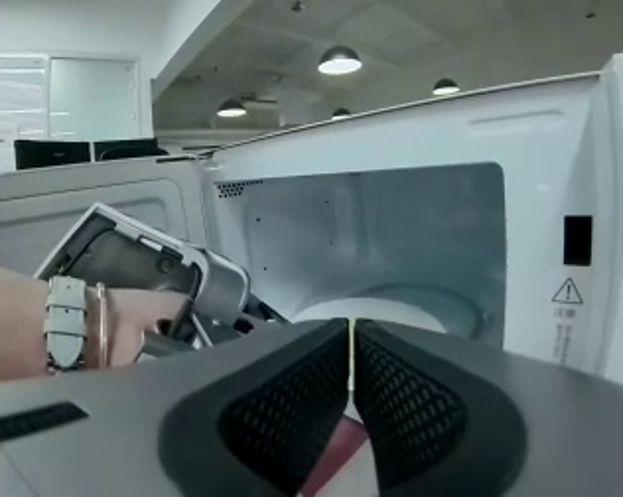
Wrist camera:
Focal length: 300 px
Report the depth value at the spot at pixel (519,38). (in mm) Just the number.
3658

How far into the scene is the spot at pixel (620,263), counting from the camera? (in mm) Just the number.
69

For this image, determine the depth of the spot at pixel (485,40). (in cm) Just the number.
411.6

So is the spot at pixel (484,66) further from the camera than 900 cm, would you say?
no

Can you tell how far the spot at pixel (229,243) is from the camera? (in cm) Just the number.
33.5

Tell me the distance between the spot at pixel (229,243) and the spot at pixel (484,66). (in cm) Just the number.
618.2

